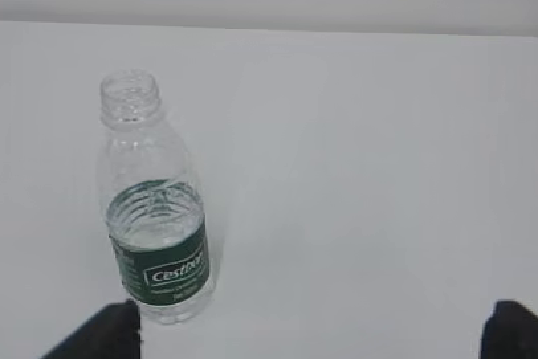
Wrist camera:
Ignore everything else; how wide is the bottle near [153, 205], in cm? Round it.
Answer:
6 cm
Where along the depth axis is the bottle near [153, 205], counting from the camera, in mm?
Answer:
367 mm
